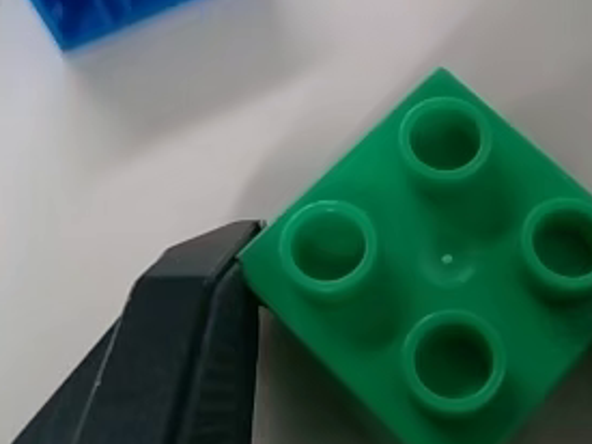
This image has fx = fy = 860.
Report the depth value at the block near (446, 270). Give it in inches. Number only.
3.3
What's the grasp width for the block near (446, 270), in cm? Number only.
3.2
